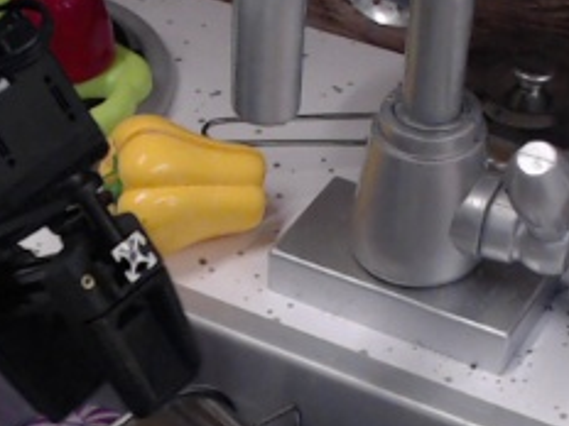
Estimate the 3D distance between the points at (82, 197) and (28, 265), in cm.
5.5
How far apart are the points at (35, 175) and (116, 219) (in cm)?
3.7
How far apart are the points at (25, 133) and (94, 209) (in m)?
0.041
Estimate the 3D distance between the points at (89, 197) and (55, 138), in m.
0.044
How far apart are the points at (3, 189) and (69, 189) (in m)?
0.023
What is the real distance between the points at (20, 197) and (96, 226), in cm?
3.3
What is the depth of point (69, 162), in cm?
42.0
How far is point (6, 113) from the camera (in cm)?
40.8
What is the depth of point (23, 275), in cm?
42.9
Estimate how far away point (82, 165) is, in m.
0.412
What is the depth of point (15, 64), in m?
0.410
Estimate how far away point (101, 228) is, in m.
0.388
